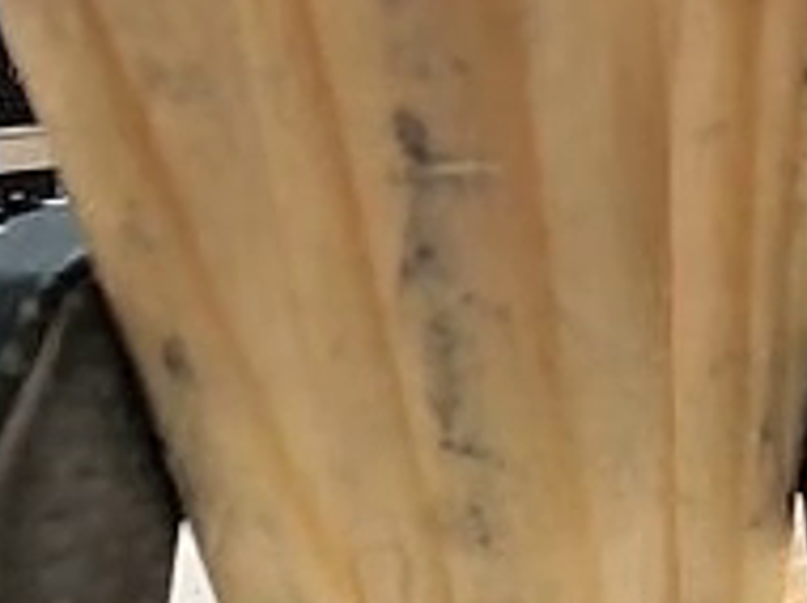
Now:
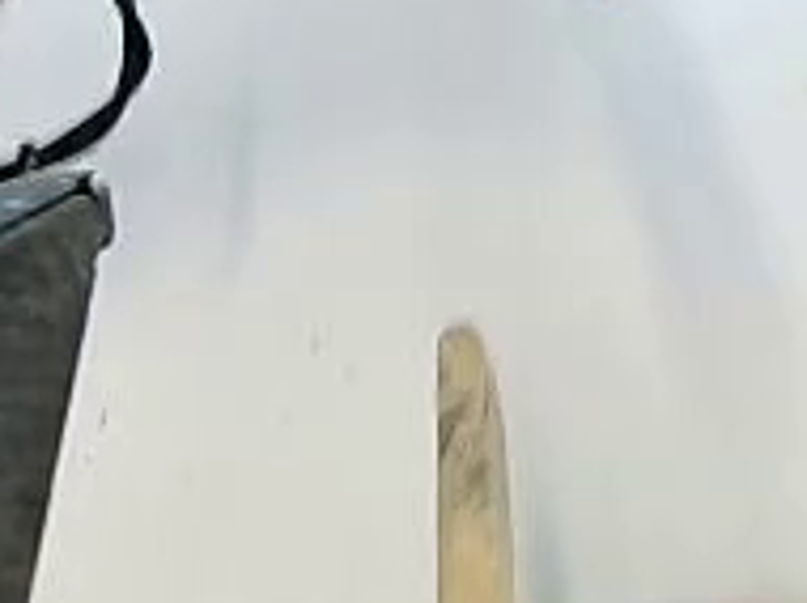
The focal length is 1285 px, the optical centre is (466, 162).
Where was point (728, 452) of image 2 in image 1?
hidden
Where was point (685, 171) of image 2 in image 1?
hidden
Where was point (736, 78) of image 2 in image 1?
hidden
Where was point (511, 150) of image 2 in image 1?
hidden
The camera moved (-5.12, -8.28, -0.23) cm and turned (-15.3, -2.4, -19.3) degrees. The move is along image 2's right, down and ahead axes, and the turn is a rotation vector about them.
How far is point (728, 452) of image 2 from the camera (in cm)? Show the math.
In image 1: hidden, so can't triangulate
Depth ~ 40.5 cm
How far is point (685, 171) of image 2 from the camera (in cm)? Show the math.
In image 1: hidden, so can't triangulate
Depth ~ 52.0 cm
